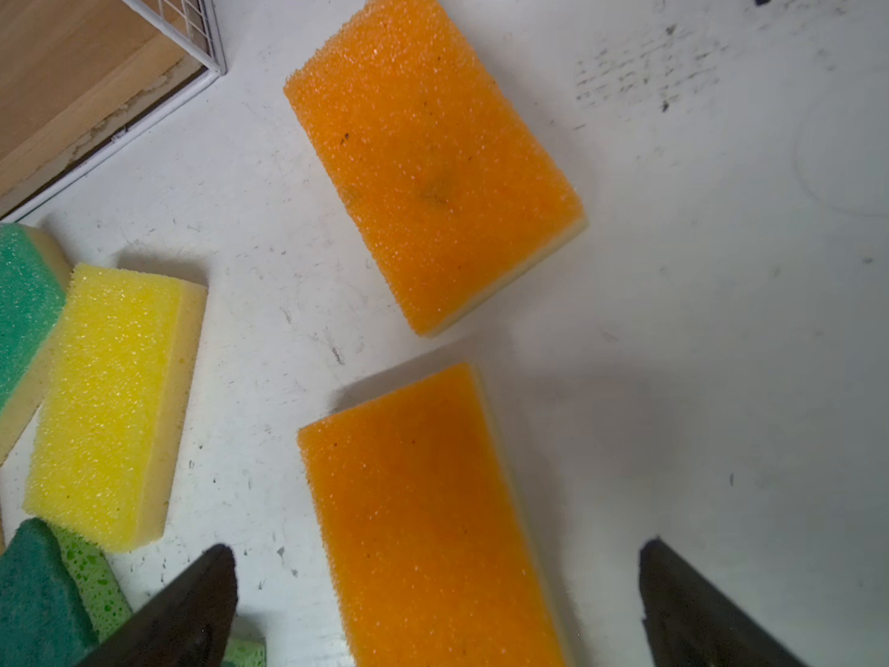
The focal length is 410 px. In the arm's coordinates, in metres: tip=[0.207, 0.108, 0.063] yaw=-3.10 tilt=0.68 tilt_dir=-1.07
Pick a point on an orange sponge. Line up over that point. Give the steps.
Orange sponge: pixel (404, 462)
Spot straight below the gripper: (474, 513)
Error right in the picture ≈ -0.024 m
Error up in the picture ≈ 0.013 m
Picture right, in the arm's axes = (cos(yaw), sin(yaw)) = (cos(-3.10), sin(-3.10)) = (-0.999, -0.042)
Picture up, in the arm's axes = (-sin(yaw), cos(yaw)) = (0.042, -0.999)
Move = error right × picture right + error up × picture up = -0.024 × (-0.999, -0.042) + 0.013 × (0.042, -0.999) = (0.025, -0.012) m
Target = tip + move = (0.207, 0.108) + (0.025, -0.012) = (0.232, 0.096) m
Distance to move = √(0.025² + (-0.012)²) = 0.028 m
Lined up before the move (within 0.02 m)? 0.028 ≥ 0.02, so no
